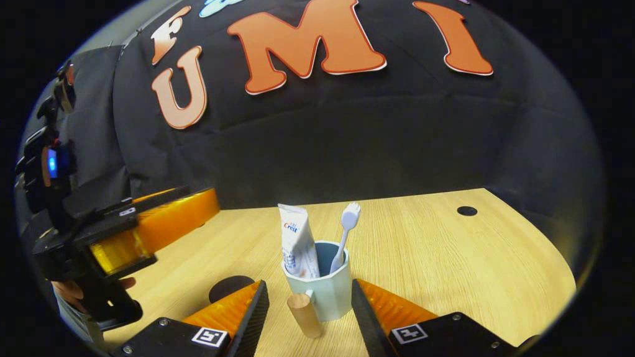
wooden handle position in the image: (304,315)
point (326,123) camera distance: 508 mm
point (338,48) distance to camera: 386 mm
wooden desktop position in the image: (453,267)
